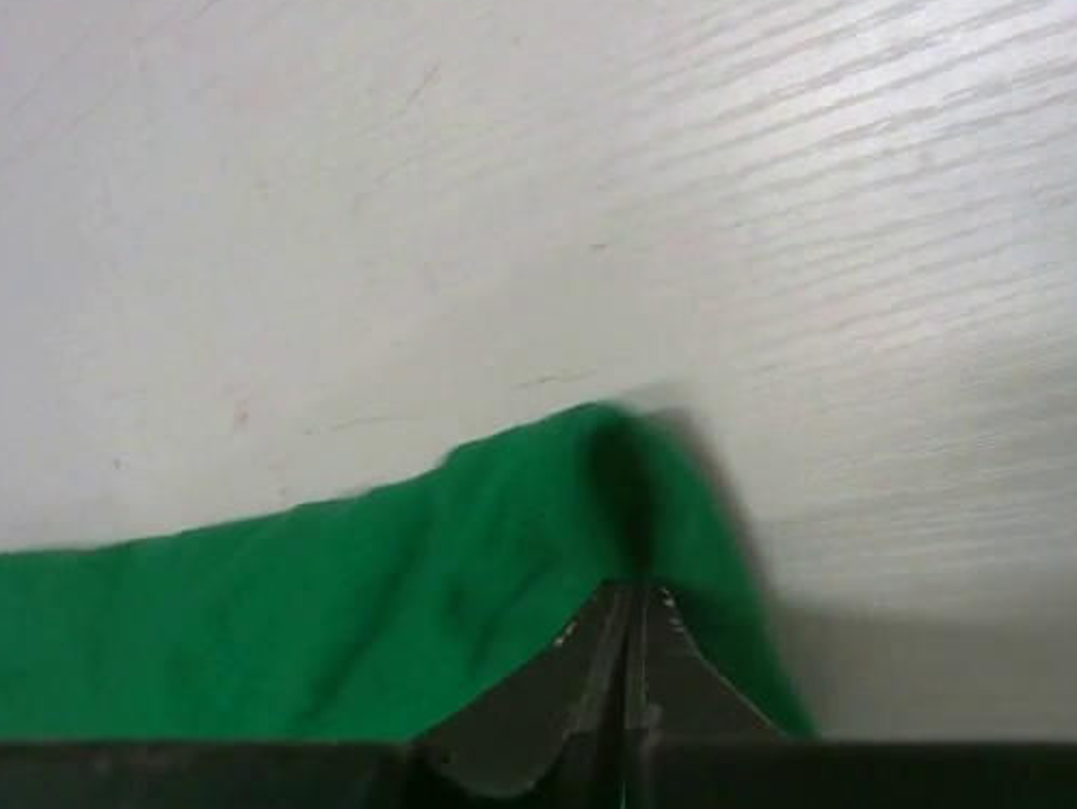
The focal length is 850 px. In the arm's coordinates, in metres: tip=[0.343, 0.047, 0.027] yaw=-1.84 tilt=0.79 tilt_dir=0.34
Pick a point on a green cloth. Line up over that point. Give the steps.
Green cloth: at (355, 617)
Going straight down, the gripper lands at: (682, 580)
Gap right in the image ≈ -0.077 m
Gap up in the image ≈ -0.018 m
Image right, in the arm's axes = (cos(yaw), sin(yaw)) = (cos(-1.84), sin(-1.84)) = (-0.266, -0.964)
Image up, in the arm's axes = (-sin(yaw), cos(yaw)) = (0.964, -0.266)
Move = gap right × image right + gap up × image up = -0.077 × (-0.266, -0.964) + (-0.018) × (0.964, -0.266) = (0.003, 0.079) m
Target = tip + move = (0.343, 0.047) + (0.003, 0.079) = (0.346, 0.126) m
Length of the move = √(0.003² + 0.079²) = 0.079 m
Lined up to begin with (within 0.02 m)? 0.079 ≥ 0.02, so no
